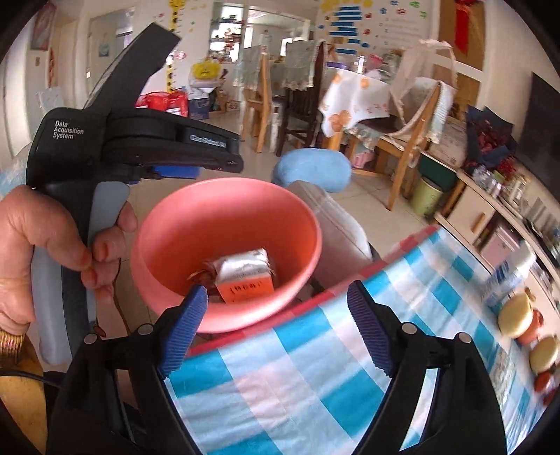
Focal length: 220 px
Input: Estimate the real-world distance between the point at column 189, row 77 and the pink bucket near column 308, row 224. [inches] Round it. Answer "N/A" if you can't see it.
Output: 122
